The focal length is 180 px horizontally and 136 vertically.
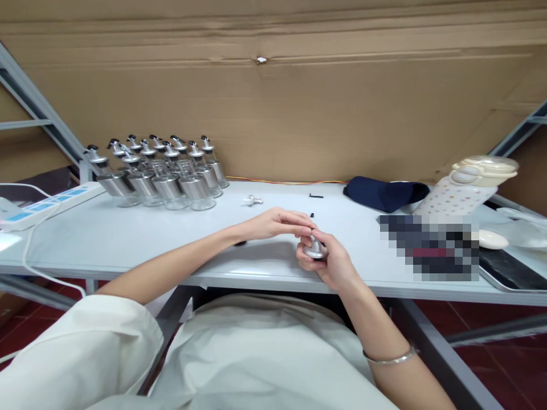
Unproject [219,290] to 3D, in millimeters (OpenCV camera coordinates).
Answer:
(-154, 321, 505)

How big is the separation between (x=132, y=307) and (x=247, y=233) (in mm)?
178

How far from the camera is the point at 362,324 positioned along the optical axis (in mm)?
223

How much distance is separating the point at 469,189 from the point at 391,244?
17.6 centimetres

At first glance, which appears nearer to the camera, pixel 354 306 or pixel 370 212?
pixel 354 306

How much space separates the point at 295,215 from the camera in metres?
0.262

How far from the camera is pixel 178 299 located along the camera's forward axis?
0.389m

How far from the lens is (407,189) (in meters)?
0.396

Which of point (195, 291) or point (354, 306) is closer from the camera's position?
point (354, 306)

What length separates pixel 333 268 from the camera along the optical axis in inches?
8.98

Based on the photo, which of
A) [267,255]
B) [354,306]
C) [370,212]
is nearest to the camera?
[354,306]

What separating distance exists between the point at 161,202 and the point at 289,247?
0.362 metres

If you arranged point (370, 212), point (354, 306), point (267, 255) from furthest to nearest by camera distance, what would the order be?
point (370, 212), point (267, 255), point (354, 306)

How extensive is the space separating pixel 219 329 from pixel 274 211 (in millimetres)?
317

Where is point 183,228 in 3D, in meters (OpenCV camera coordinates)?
(-0.234, 0.080, 0.459)

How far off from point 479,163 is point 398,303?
0.381 m

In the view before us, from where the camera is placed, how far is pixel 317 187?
53.0 cm

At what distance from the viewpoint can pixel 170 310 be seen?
0.358 meters

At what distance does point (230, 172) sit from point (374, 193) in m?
0.415

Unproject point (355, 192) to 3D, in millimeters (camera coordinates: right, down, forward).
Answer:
(208, -44, 465)

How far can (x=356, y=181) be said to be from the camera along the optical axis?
478mm

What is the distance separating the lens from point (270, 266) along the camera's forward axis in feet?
0.940
